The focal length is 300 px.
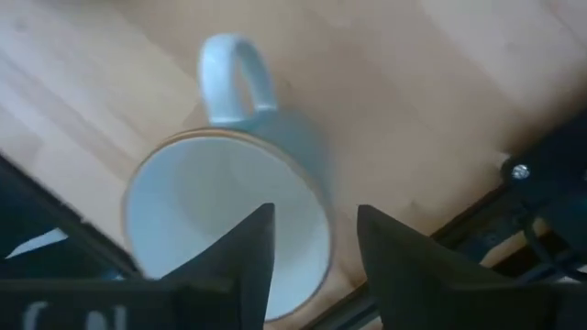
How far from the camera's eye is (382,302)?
8.3 centimetres

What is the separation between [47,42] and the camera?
22.6cm

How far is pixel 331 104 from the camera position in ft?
0.699

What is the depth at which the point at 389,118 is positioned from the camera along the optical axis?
211mm

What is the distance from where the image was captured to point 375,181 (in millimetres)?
228

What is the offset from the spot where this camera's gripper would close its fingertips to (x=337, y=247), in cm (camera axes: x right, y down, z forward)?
(2.8, 5.1, 14.4)

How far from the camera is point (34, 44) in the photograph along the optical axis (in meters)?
0.228

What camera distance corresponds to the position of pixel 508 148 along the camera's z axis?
207 mm

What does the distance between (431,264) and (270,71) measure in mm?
178

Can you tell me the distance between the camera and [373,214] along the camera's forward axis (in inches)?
3.67

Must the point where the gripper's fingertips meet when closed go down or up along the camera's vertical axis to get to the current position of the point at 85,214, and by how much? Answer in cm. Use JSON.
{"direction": "down", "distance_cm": 2.7}

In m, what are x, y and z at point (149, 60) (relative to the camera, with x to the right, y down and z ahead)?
(-0.106, -0.079, 0.220)

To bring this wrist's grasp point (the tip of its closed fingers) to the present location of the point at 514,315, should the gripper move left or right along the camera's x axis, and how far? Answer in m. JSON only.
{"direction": "right", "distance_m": 0.020}

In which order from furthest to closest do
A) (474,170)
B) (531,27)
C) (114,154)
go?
(114,154), (474,170), (531,27)

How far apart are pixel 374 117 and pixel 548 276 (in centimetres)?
16.6

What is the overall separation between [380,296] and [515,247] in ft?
0.644

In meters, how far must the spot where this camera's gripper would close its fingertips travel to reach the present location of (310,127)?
0.121

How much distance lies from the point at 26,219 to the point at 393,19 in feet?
1.174

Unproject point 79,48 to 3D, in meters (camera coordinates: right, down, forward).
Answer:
(-0.162, -0.089, 0.224)

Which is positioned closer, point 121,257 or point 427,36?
point 427,36

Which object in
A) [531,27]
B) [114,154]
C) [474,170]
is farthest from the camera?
[114,154]

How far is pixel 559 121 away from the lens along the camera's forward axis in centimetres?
19.7

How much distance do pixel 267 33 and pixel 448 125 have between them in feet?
0.461

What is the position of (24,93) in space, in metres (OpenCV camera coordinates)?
(-0.220, -0.059, 0.243)

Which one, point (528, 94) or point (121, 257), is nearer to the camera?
point (528, 94)

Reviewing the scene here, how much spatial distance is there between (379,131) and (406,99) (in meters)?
0.028

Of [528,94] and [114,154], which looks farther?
[114,154]
